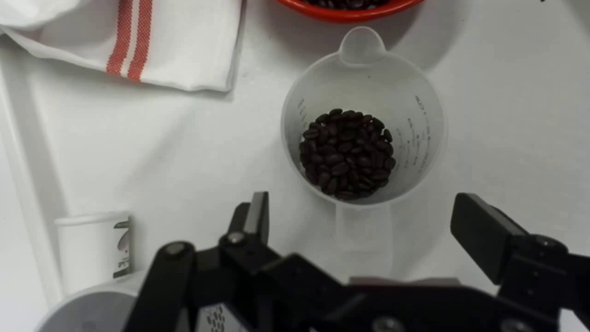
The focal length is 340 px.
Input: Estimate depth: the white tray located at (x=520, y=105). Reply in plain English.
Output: Maybe 253 mm.
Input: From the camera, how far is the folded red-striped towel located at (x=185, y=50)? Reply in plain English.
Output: Close to 270 mm.
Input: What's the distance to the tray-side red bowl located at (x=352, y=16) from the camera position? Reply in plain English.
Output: Approximately 224 mm.
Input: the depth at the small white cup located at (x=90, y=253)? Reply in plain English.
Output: It's roughly 222 mm from the lens.
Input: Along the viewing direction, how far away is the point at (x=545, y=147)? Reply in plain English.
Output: 246 mm.
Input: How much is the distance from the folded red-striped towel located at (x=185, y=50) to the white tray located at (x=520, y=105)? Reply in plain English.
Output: Best guess: 261 mm.
